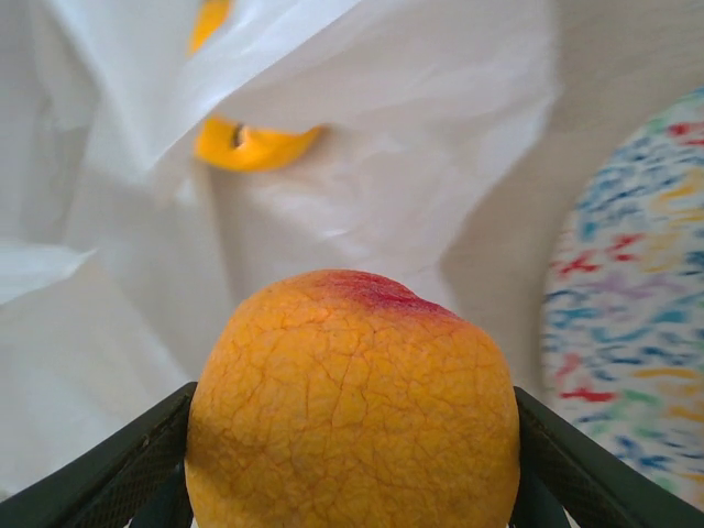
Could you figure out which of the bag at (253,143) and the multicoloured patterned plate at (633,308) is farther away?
bag
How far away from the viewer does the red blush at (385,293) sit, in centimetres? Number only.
8.9
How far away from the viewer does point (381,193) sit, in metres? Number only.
0.224
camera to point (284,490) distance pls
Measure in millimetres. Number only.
69
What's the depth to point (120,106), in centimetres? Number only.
28.8
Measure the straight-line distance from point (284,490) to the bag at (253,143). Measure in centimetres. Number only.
19.8
